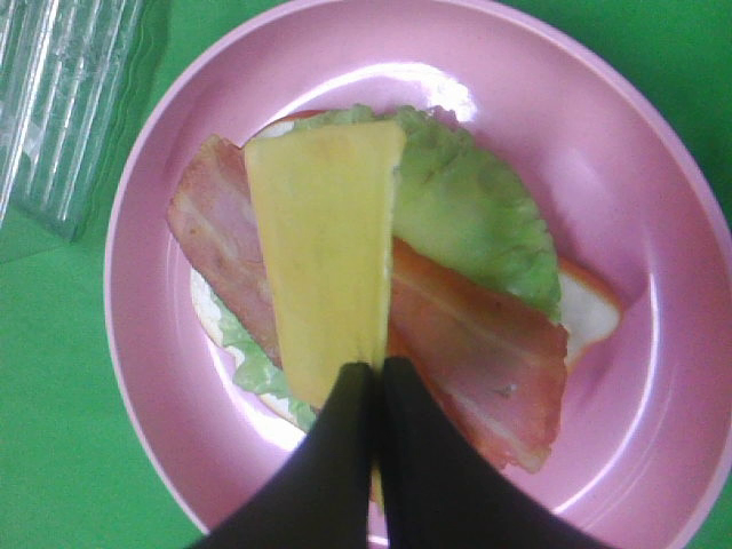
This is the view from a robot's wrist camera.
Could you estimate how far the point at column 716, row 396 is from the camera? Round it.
6 in

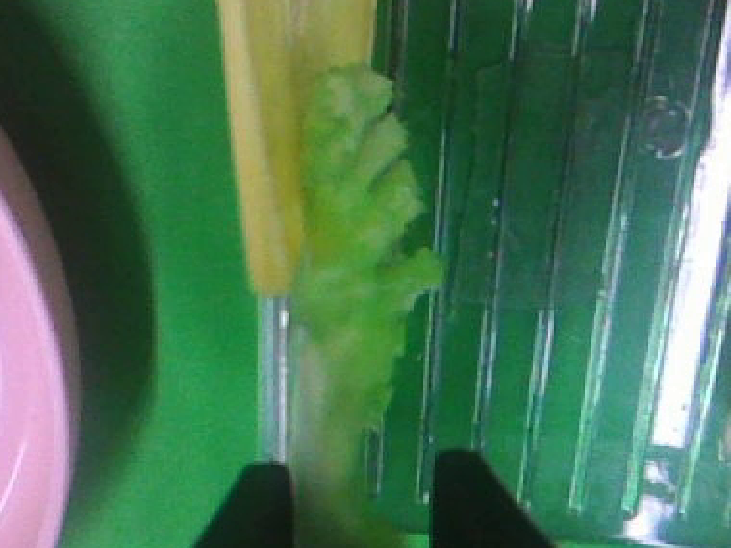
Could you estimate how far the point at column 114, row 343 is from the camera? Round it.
8 in

